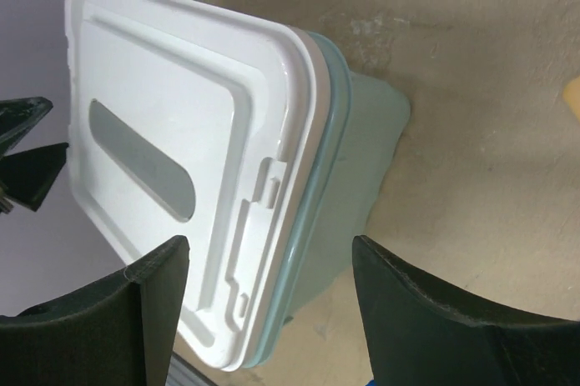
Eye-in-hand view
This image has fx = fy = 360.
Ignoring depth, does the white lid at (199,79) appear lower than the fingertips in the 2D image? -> no
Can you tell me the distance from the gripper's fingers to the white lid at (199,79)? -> 10 centimeters
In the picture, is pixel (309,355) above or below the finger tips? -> below
